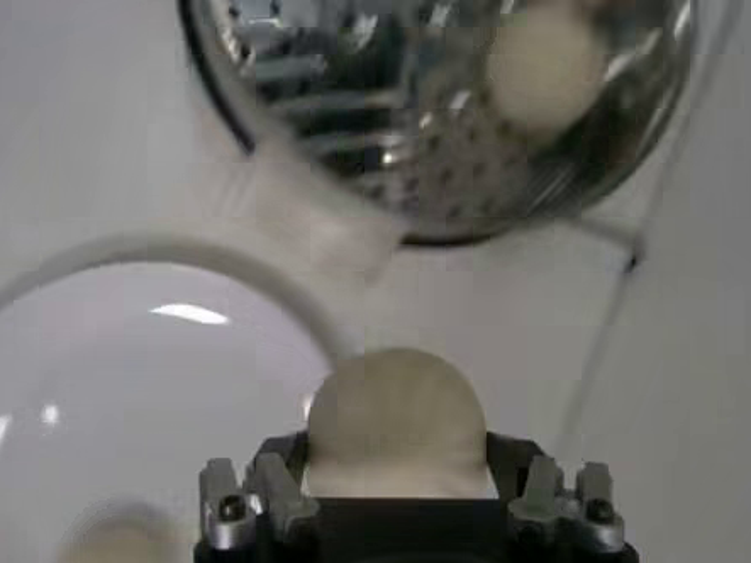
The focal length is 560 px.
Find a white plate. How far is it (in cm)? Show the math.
Location: (144, 367)
Opposite edges: (17, 301), (149, 508)
Span in the image = √((149 - 17)² + (508 - 301)²) = 246 px
Physical span ≈ 18.0 cm
Distance from the camera = focal length · physical span / span in the image = 560 · 18.0 / 246 = 41.0 cm
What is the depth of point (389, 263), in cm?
49.3
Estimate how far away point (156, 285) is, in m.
0.414
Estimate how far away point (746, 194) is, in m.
0.490
